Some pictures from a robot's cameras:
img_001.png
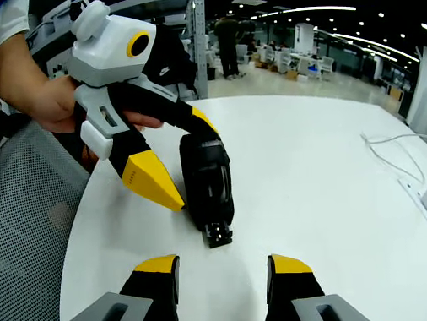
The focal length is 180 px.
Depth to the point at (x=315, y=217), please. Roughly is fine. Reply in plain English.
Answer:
I'd say 7 in.
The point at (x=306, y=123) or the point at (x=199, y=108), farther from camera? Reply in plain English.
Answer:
The point at (x=199, y=108), I'd say.
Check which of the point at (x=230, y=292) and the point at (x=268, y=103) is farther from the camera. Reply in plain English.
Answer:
The farther one is the point at (x=268, y=103).
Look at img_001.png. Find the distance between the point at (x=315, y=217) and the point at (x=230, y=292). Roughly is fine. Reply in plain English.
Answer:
It's about 5 in.
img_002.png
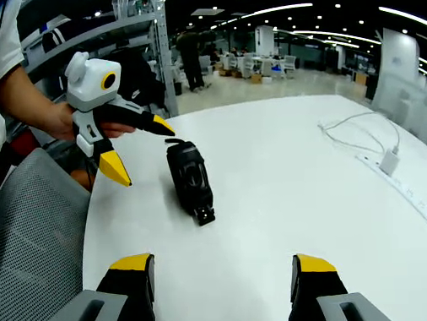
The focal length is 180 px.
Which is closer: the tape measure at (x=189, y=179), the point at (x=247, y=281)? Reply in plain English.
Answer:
The point at (x=247, y=281).
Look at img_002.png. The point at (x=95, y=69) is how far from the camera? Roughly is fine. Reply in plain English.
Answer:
About 7 in from the camera.
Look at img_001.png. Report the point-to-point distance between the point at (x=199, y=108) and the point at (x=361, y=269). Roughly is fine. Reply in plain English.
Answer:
approx 19 in
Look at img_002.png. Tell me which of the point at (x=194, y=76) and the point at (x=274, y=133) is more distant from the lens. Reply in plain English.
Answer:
The point at (x=194, y=76) is farther.
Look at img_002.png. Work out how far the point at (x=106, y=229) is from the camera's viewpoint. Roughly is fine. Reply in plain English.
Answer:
The depth is 9 in.
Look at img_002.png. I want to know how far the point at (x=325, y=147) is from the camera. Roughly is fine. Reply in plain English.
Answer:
13 in.
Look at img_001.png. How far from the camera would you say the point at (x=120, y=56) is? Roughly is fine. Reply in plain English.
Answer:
About 4 in from the camera.
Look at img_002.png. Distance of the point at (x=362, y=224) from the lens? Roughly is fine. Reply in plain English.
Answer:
Roughly 7 in.
